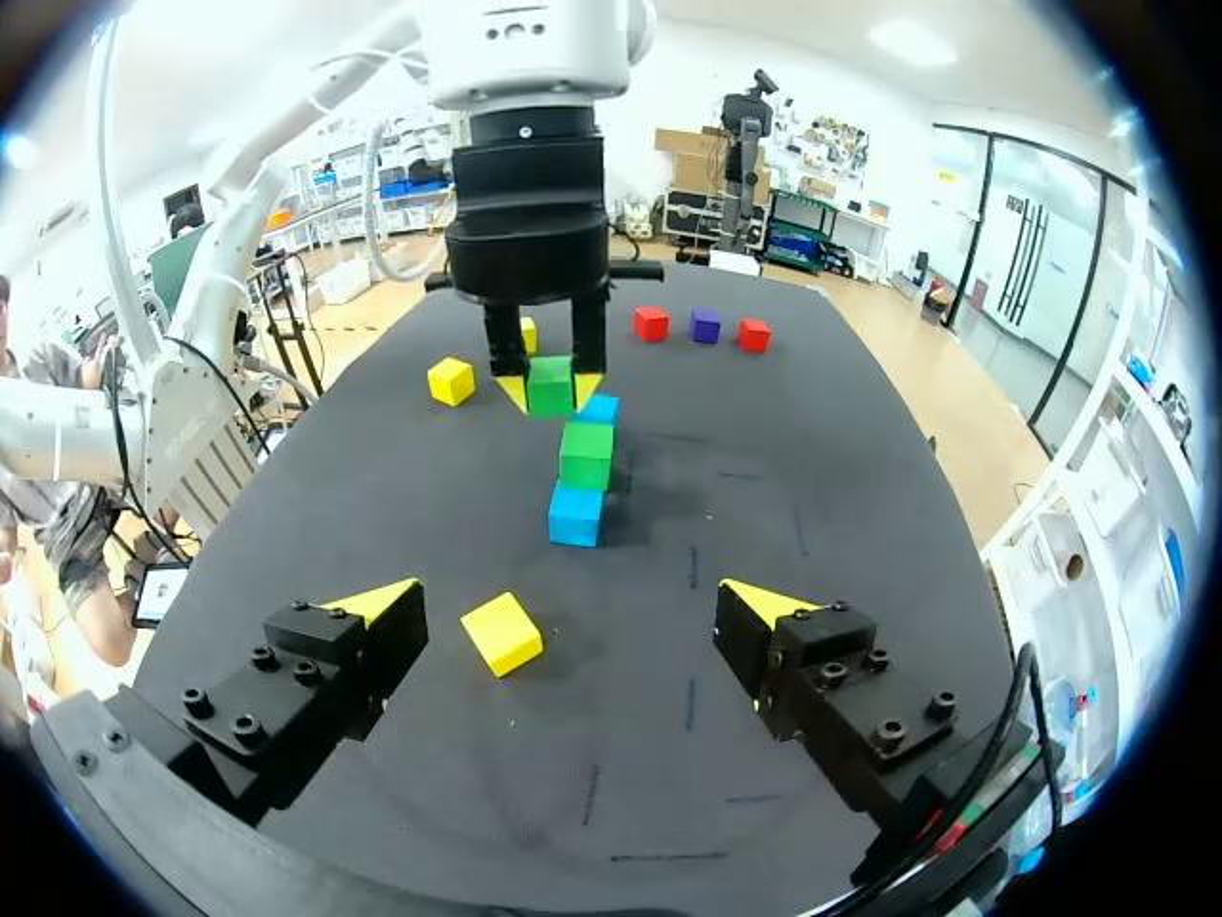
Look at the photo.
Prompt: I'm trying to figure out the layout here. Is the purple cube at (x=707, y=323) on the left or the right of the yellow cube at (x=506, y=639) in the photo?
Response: right

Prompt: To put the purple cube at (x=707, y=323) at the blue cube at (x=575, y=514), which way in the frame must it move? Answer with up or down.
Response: down

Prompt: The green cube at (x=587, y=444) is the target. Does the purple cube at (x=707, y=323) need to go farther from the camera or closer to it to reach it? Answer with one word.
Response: closer

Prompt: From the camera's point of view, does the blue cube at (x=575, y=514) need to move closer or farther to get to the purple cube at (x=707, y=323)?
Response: farther

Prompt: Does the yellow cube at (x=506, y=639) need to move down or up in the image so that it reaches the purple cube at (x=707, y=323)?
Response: up

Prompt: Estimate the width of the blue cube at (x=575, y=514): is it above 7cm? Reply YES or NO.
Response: NO

